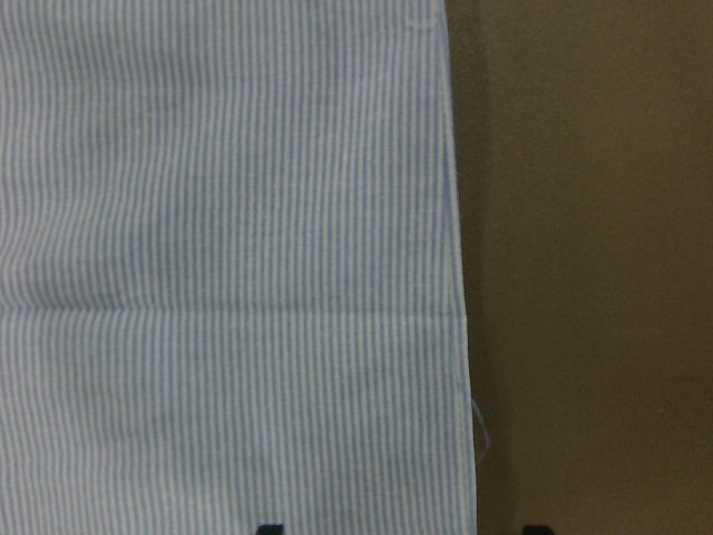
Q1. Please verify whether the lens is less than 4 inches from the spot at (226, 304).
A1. No.

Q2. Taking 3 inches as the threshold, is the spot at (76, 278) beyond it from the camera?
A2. Yes.

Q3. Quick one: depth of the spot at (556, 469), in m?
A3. 0.155

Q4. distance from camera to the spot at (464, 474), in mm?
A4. 152

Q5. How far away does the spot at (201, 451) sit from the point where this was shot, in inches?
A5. 6.1

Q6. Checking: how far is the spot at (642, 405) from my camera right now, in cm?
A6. 15.4

